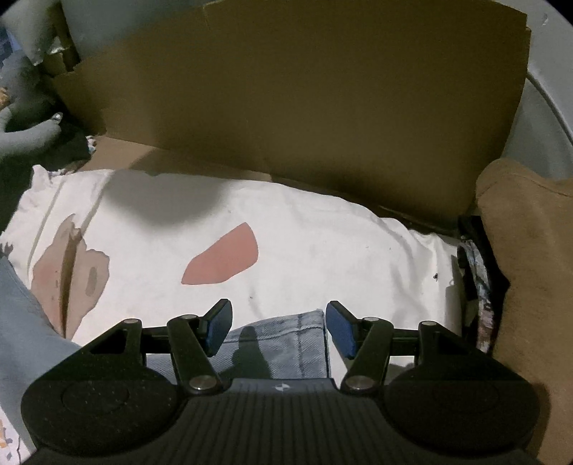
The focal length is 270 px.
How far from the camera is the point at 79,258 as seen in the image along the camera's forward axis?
258 millimetres

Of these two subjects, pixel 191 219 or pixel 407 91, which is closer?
pixel 407 91

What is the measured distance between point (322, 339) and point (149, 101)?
39.8cm

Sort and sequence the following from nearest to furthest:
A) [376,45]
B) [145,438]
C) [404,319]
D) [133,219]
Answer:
1. [145,438]
2. [376,45]
3. [404,319]
4. [133,219]

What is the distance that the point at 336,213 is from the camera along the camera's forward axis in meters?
0.23

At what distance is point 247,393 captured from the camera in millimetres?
53

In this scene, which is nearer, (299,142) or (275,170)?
(299,142)

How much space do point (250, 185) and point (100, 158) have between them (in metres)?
0.42

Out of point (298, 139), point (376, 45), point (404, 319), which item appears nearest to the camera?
point (376, 45)

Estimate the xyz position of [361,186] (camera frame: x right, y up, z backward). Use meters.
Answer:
(0.069, 0.052, -0.236)

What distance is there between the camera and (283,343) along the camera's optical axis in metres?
0.16

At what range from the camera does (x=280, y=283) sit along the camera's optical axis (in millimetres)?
205

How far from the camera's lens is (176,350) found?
71 millimetres

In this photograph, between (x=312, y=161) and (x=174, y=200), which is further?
(x=174, y=200)

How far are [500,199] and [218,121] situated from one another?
0.28 m

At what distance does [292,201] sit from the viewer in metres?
0.25

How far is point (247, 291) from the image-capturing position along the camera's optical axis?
0.21 m

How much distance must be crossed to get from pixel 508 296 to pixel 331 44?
0.570ft

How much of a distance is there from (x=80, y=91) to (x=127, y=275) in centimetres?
53.3

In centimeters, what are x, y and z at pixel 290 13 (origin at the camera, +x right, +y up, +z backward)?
(0.3, 15.6, -13.1)

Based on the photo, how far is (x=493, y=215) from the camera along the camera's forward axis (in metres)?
0.10

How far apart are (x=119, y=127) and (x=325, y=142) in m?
0.48

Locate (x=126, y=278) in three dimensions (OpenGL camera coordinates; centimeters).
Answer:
(-15.8, -3.5, -23.1)
